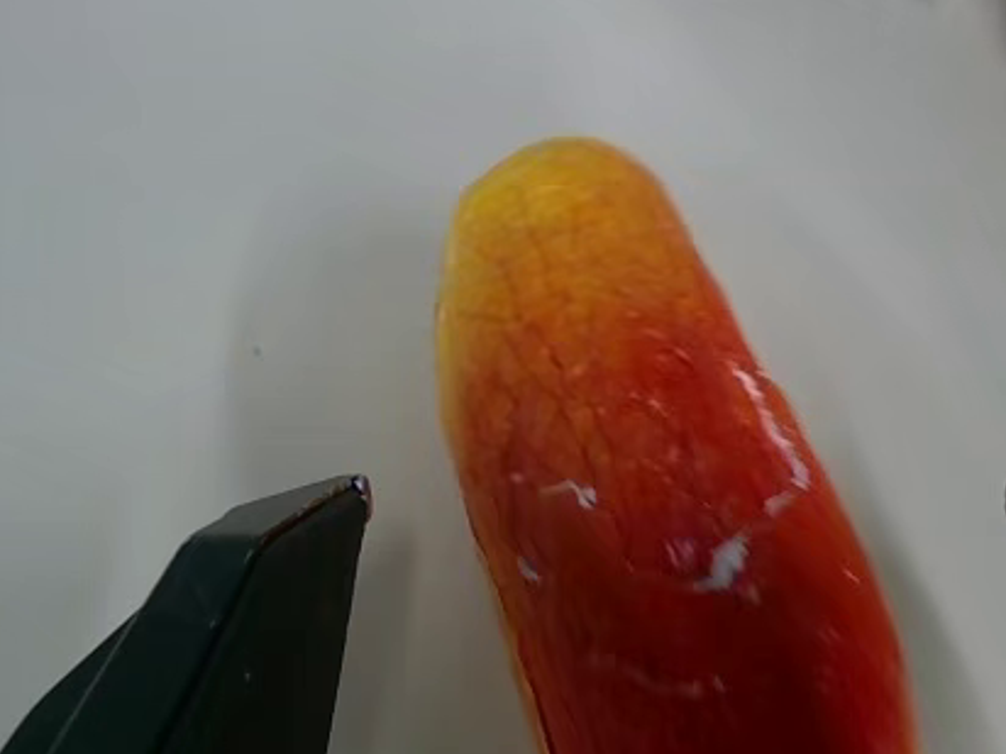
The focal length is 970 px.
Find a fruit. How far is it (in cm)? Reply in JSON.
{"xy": [699, 628], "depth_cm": 10.2}
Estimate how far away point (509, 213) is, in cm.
14.0
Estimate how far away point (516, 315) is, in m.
0.128
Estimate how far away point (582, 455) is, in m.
0.112
